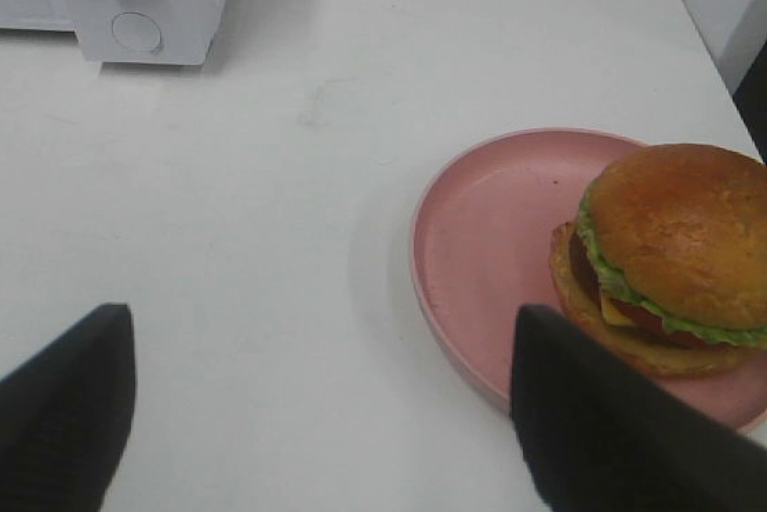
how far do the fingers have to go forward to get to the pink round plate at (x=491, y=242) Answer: 274 millimetres.
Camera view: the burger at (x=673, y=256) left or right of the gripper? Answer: Right.
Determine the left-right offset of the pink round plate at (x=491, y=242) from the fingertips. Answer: Right 107 millimetres.
